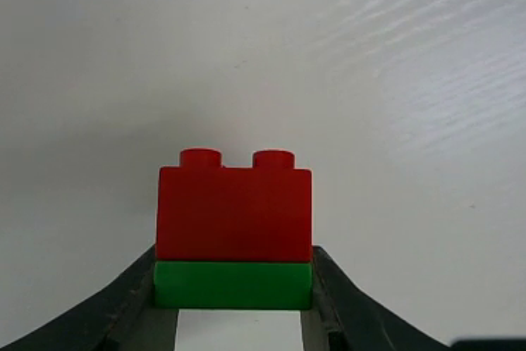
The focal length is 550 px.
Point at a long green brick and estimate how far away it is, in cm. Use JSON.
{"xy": [185, 284], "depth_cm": 11.1}
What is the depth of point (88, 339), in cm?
8.3
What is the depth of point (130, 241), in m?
0.202
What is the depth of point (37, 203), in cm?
19.3
